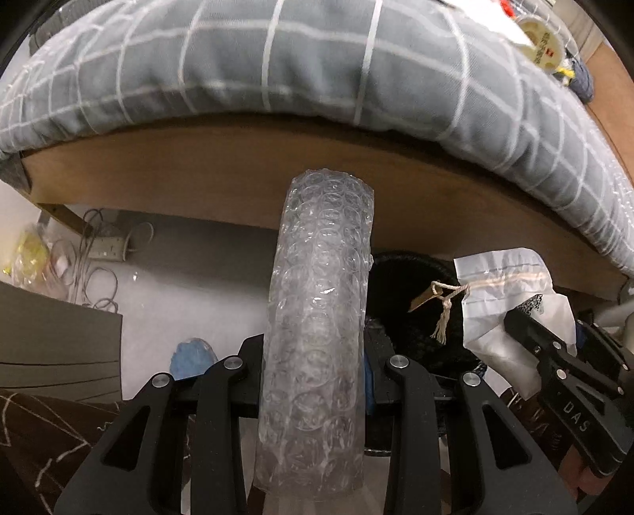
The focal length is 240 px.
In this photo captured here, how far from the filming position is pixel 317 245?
94mm

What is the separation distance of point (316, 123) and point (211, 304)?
1.544ft

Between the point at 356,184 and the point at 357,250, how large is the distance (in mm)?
39

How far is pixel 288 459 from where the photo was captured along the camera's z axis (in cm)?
5.3

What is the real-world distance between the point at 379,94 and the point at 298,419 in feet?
0.438

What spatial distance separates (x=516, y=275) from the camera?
0.128 m

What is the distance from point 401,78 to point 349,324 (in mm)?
109

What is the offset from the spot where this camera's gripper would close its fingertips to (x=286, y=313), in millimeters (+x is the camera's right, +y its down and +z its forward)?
(-10, -17, -48)

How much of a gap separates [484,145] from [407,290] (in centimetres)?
30.3

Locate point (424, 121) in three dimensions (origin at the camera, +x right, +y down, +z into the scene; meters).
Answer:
(0.054, -0.069, 0.098)

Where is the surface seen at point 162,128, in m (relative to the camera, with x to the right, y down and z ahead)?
(-0.116, -0.101, 0.139)

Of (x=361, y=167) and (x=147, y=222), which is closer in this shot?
(x=361, y=167)

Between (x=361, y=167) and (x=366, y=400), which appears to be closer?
(x=366, y=400)

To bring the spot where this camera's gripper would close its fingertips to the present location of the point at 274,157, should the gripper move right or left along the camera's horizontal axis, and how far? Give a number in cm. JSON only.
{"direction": "left", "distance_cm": 3.0}

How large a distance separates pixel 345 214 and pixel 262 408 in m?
0.082

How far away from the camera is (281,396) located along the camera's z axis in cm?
6.5

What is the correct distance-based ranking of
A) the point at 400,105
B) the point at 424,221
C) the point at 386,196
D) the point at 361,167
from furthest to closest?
the point at 424,221 > the point at 386,196 > the point at 361,167 > the point at 400,105

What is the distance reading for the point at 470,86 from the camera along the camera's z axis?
0.079m

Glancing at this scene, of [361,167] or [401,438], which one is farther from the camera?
[361,167]

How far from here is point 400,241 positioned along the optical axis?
11.22 inches

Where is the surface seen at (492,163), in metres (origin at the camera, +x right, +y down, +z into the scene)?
(0.108, -0.059, 0.111)

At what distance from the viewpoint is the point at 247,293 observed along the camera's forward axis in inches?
20.60

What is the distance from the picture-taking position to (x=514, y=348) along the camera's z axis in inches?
4.15

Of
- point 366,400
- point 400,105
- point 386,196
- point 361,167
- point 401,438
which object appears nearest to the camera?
point 401,438

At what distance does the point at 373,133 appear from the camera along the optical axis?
0.487ft

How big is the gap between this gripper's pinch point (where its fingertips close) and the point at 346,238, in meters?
0.056

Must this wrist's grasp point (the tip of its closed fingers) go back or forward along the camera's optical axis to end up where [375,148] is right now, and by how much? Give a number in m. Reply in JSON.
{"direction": "forward", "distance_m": 0.021}
